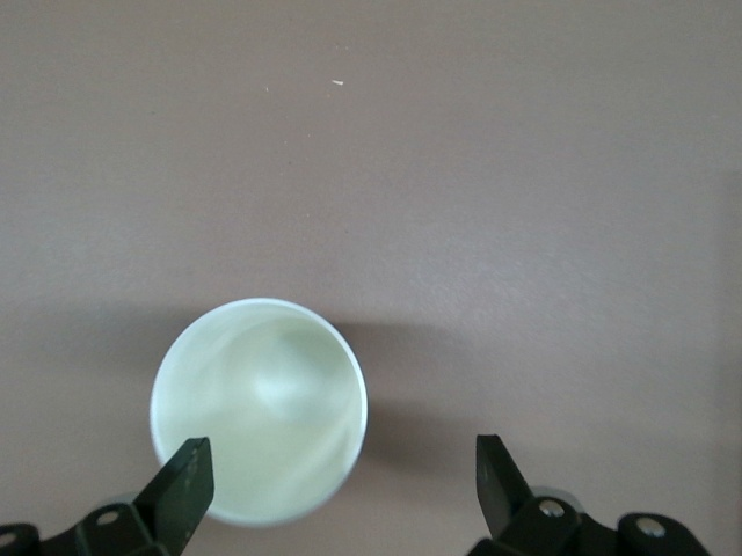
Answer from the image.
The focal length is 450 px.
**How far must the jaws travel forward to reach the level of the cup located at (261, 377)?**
6.5 centimeters

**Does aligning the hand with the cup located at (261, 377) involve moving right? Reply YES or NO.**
NO

